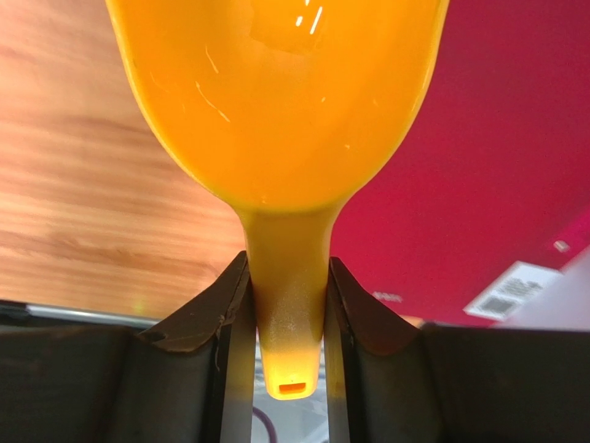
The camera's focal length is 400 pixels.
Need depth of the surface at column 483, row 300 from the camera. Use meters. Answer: Close to 0.341 m.
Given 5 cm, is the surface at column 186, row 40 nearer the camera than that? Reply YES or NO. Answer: NO
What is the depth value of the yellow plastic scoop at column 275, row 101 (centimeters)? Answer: Somewhere near 8.5 cm.
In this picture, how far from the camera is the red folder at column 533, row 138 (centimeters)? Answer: The depth is 22.8 cm.
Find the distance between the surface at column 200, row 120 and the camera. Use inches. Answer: Somewhere near 3.4 in.
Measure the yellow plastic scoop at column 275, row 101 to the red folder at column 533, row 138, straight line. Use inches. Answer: Close to 8.0 in.
